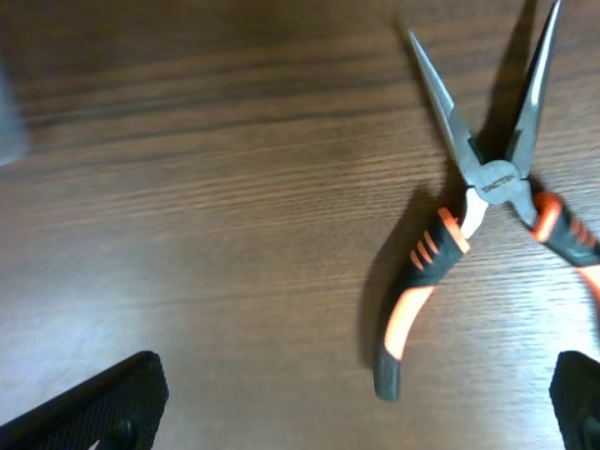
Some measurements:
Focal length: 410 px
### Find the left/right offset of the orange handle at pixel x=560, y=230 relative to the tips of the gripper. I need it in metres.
Right 0.075 metres

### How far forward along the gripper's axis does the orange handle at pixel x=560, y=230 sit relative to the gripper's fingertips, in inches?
2.4 inches

